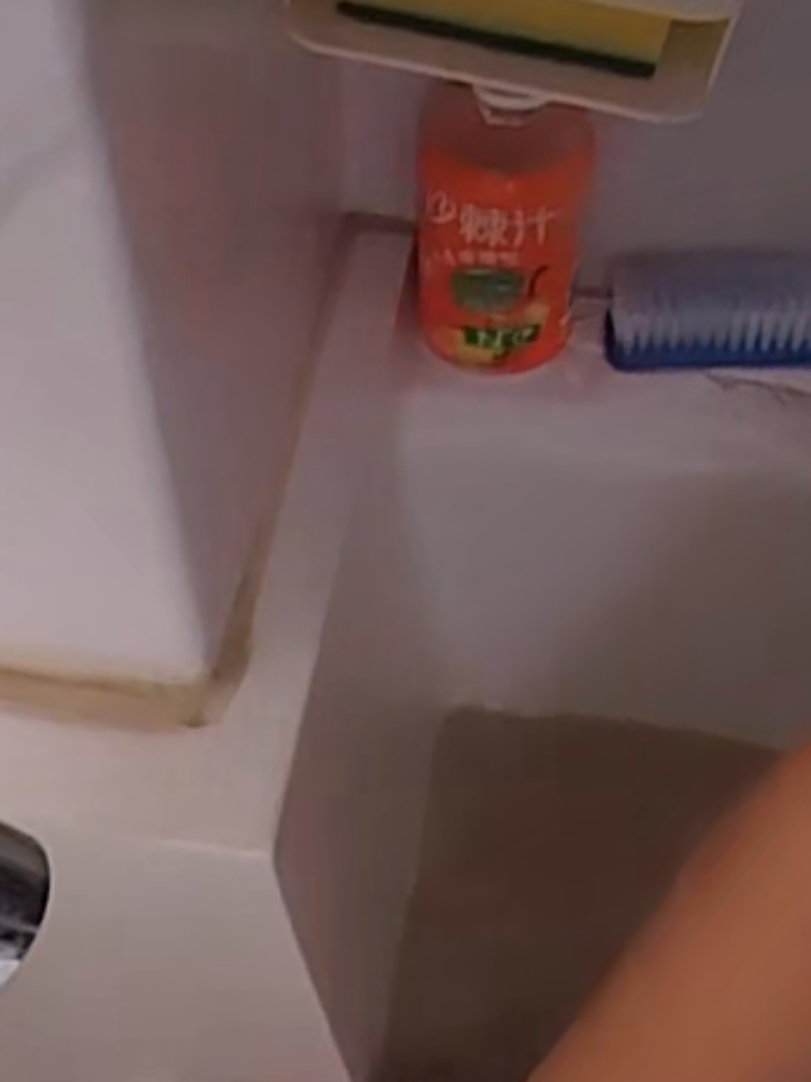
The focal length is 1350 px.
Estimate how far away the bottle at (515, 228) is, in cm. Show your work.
Opposite edges: (516, 107), (476, 371)
Real span ≈ 10.3 cm
Apparent span = sqrt((516 - 476)^2 + (371 - 107)^2) = 267 px
Depth = focal length * real span / apparent span = 1350 * 10.3 / 267 = 52.1 cm
